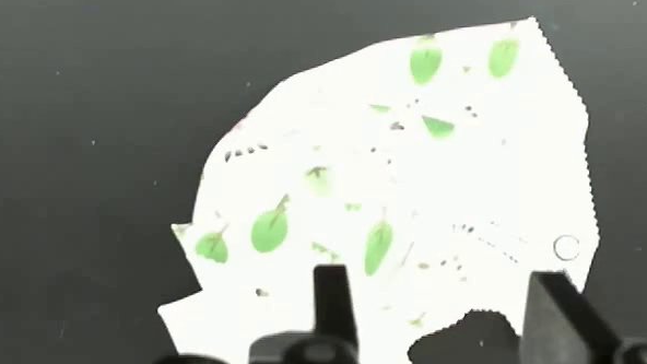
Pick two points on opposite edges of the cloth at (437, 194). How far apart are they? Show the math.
True size ≈ 16.0 cm
Endpoints: (201, 286), (585, 137)
Size in the image = sqrt((585 - 201)^2 + (286 - 137)^2) = 412 px
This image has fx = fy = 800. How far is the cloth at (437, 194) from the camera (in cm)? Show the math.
Depth = focal length * true size / size in the image = 800 * 16.0 / 412 = 31.1 cm
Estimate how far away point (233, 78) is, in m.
0.310
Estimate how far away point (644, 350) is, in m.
0.129
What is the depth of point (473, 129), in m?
0.305
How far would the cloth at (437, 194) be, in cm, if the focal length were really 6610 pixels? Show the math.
Depth = focal length * true size / size in the image = 6610 * 16.0 / 412 = 256.7 cm
